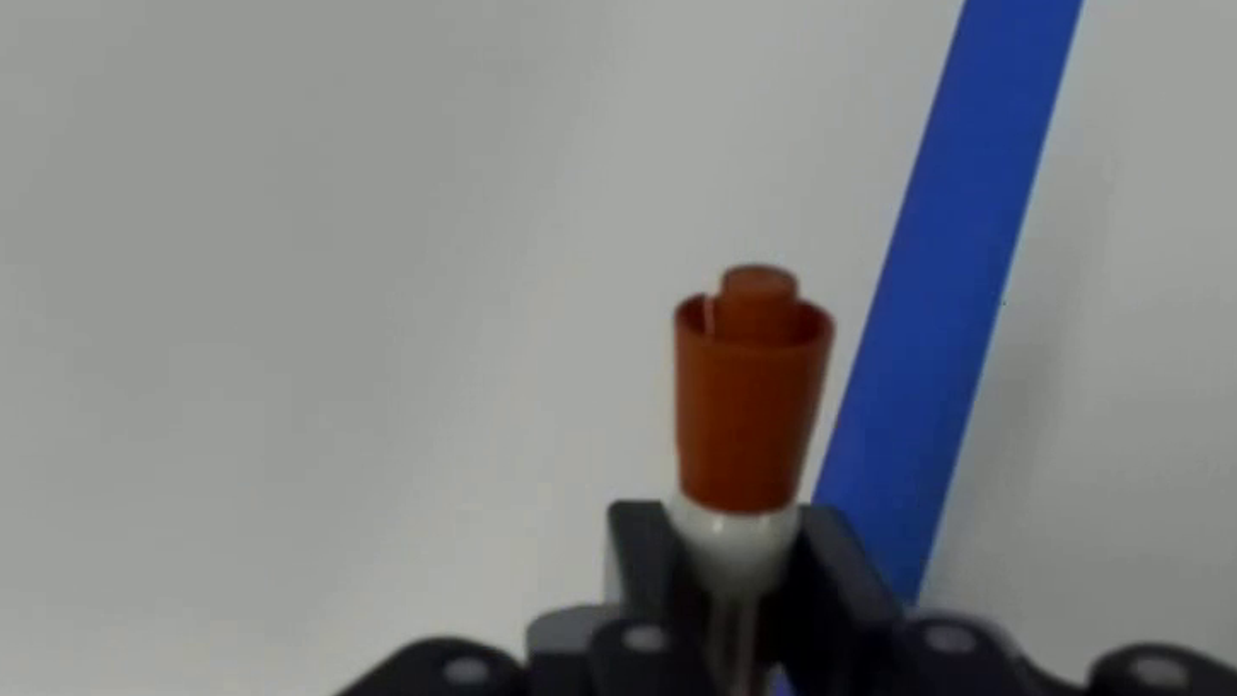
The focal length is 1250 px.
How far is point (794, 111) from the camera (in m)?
0.268
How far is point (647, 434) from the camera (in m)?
0.251
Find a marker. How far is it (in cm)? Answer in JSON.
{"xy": [751, 333], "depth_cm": 14.6}
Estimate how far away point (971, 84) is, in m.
0.264
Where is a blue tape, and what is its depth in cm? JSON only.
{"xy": [956, 231], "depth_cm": 25.5}
